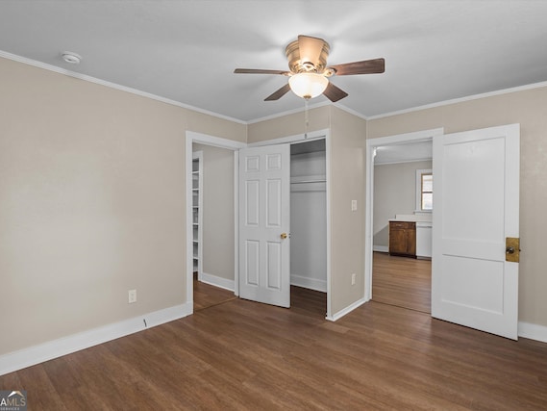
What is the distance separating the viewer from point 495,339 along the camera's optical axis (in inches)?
119

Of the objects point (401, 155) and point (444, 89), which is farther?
point (401, 155)

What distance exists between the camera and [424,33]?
82.5 inches

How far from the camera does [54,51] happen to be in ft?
7.77

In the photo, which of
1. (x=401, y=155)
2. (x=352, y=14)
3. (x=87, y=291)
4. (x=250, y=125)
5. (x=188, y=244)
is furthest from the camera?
(x=401, y=155)

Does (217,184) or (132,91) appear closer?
(132,91)

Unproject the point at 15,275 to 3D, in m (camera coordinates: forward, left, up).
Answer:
(2.45, 2.07, -0.56)

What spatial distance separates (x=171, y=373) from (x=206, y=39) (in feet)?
8.32

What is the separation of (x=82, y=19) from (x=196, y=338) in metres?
2.76

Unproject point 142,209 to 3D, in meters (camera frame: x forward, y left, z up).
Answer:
(3.24, 1.39, -0.04)

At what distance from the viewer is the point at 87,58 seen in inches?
97.6

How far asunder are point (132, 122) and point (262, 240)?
208cm

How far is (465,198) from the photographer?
3304 mm

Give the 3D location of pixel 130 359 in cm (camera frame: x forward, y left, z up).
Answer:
(261, 122, -131)

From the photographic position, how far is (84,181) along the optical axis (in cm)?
282

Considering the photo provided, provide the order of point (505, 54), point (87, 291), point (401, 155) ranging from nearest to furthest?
point (505, 54) < point (87, 291) < point (401, 155)

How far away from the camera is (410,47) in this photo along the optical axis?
7.54ft

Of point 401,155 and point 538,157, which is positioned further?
point 401,155

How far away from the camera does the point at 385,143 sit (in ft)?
13.2

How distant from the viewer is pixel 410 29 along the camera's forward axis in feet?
6.73

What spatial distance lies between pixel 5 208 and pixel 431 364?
3664mm

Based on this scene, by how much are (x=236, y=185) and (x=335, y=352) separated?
253 cm

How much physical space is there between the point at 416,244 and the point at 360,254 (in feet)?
12.7
